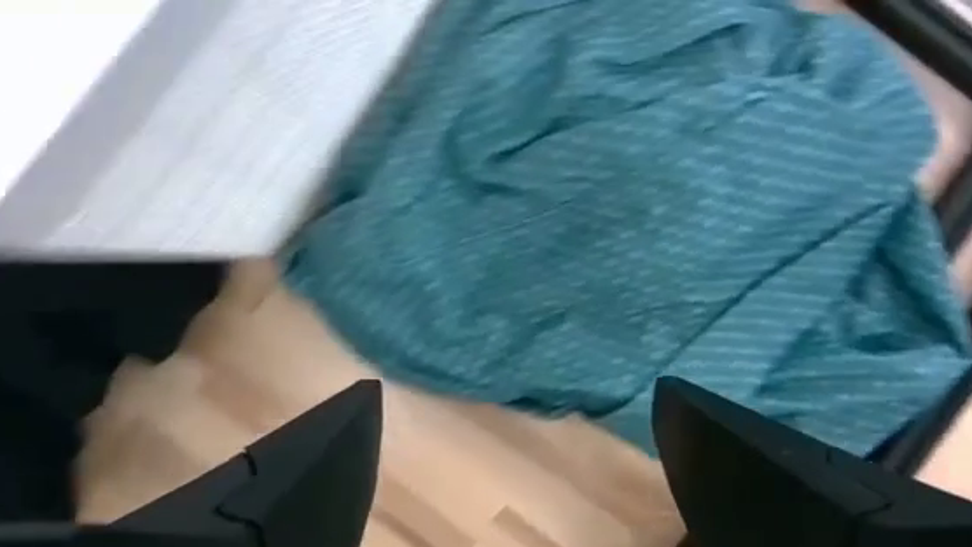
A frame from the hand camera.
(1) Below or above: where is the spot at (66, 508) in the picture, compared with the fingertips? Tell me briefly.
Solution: In the picture, the spot at (66, 508) is below the fingertips.
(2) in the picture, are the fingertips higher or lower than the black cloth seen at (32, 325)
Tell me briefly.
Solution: The fingertips are lower in the picture.
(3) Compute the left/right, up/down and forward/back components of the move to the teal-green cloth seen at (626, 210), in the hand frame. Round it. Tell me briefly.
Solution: Should be 3 inches to the right, 0 inches up and 8 inches forward.
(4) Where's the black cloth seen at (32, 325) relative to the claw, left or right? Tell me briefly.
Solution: Left for the black cloth seen at (32, 325).
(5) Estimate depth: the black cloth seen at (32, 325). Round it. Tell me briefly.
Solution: Roughly 10 inches.
